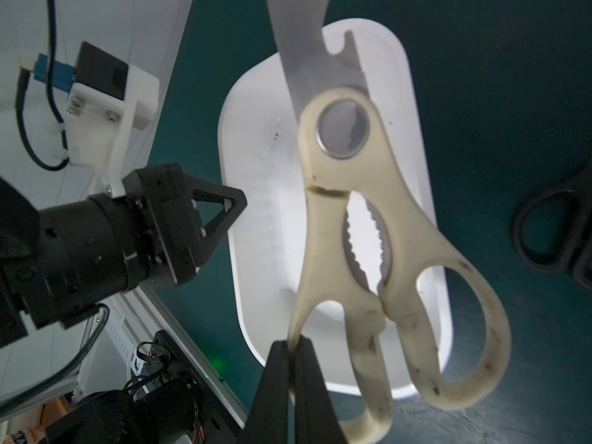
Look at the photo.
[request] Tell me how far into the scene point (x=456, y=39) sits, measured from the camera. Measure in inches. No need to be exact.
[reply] 9 in
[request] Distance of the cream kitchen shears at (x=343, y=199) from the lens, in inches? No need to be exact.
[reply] 3 in
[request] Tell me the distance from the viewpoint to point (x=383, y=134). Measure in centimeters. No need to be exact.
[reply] 8 cm
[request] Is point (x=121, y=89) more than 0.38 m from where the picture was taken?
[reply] no
